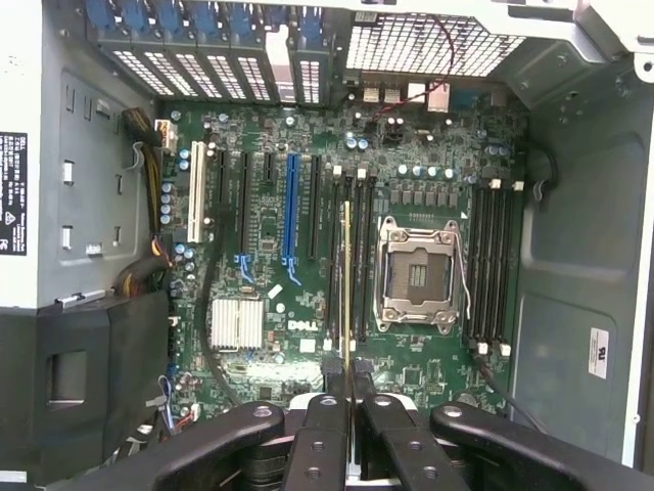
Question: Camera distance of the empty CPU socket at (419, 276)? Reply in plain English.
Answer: That's 14.1 inches.

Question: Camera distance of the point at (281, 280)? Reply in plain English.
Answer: That's 14.2 inches.

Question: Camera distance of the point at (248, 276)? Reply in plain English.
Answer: That's 13.5 inches.

